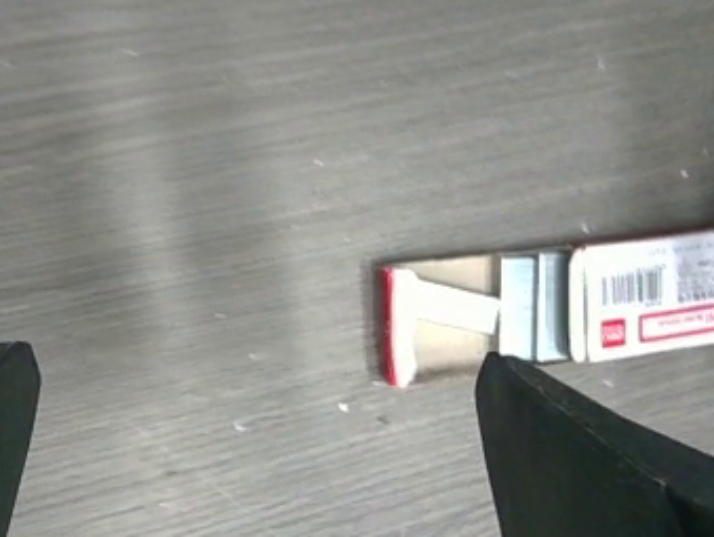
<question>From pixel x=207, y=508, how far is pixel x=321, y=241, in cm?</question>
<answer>9</answer>
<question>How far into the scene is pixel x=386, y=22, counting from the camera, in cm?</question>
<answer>26</answer>
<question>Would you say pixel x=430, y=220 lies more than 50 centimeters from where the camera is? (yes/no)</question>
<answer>no</answer>
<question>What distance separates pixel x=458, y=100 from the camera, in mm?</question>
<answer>273</answer>
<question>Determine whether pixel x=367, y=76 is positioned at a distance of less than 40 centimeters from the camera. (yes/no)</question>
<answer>yes</answer>
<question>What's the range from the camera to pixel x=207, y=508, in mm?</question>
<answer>254</answer>
